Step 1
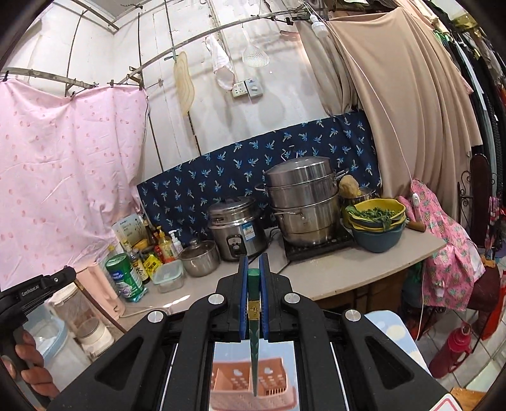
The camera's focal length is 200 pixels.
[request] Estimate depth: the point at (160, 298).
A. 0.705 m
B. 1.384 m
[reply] A.
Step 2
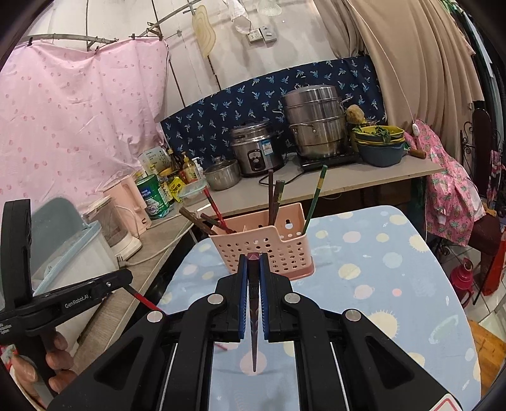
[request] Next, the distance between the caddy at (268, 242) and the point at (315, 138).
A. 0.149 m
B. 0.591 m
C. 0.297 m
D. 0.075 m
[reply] B.
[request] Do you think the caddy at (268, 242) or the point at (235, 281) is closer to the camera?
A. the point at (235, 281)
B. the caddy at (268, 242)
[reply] A.
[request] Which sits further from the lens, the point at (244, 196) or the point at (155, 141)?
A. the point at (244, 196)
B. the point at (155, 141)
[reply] B.
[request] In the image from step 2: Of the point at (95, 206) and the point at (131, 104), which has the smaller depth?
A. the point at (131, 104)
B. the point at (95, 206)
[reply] B.
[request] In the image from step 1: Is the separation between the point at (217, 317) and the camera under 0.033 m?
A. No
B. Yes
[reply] A.
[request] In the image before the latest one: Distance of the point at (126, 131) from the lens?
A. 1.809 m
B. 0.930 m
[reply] B.
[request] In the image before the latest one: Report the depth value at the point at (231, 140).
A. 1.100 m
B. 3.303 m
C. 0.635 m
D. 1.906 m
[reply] A.
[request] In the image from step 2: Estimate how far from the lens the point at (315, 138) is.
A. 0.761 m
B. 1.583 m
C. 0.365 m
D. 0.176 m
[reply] A.
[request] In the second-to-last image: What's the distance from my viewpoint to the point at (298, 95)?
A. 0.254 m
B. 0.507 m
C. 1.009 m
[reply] C.
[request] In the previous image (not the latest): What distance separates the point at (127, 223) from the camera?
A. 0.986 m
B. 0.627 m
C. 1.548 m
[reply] A.
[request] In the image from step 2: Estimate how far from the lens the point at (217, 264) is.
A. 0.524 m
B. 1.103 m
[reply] A.
